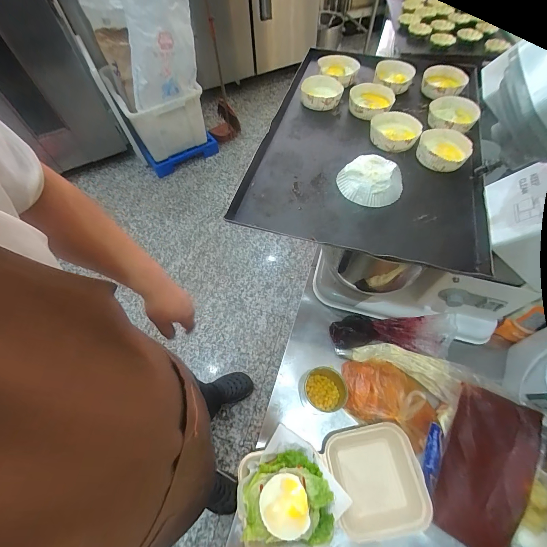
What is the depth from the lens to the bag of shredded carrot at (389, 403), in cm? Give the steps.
Opposite edges: (341, 368), (436, 420)
True size across the line of sight ~ 20.2 cm
Size in pixels = sqrt((436 - 341)**2 + (420 - 368)**2) = 108 px
Focal length ~ 280 px
Distance = focal length * true size / size in pixels = 280 * 20.2 / 108 = 52.4 cm
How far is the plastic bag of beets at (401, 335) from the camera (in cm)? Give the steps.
Opposite edges: (329, 336), (454, 336)
True size across the line of sight ~ 26.3 cm
Size in pixels = 454 - 329 = 125 px
Distance = focal length * true size / size in pixels = 280 * 26.3 / 125 = 58.9 cm
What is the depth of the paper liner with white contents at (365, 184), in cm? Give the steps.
Opposite edges: (335, 181), (402, 181)
True size across the line of sight ~ 11.7 cm
Size in pixels = 402 - 335 = 67 px
Distance = focal length * true size / size in pixels = 280 * 11.7 / 67 = 48.9 cm
